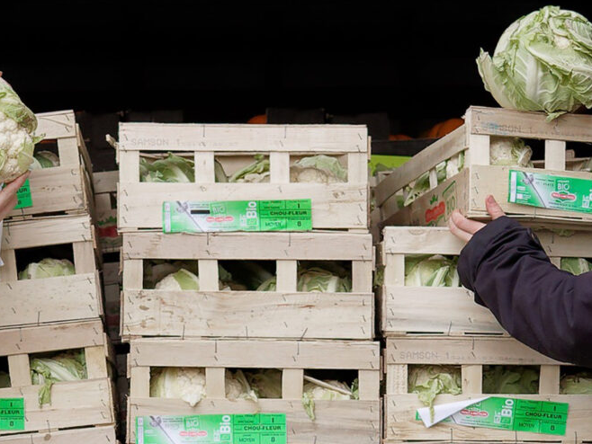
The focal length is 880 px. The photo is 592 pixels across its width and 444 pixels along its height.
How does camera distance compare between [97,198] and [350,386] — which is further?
[97,198]

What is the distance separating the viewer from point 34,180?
2.79 m

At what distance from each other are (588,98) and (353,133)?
29.1 inches

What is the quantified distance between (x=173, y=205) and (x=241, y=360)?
1.75 ft

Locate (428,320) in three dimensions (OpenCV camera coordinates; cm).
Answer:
(42, 31, 280)

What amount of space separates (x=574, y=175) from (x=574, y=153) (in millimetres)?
351

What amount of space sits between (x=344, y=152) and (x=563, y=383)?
1.05 meters

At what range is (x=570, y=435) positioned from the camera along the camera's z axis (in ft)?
9.32

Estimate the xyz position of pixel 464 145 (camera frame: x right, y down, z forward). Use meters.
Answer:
(0.53, -0.24, 2.80)

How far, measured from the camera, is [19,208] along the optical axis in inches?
110

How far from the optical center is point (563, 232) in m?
2.88

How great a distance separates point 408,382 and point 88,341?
1035 millimetres

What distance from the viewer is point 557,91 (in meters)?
2.76

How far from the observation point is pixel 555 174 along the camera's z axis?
9.07 feet

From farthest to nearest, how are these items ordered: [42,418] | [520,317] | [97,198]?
[97,198]
[42,418]
[520,317]

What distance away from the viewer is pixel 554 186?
2.76m

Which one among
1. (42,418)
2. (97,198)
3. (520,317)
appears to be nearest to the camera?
(520,317)

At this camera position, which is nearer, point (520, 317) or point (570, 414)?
point (520, 317)

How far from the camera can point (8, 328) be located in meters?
2.76

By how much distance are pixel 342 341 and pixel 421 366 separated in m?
0.28

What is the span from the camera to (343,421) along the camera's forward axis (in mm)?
2804

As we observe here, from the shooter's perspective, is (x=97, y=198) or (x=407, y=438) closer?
(x=407, y=438)

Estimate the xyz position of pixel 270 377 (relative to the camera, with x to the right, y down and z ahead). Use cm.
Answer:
(-9, 52, 294)
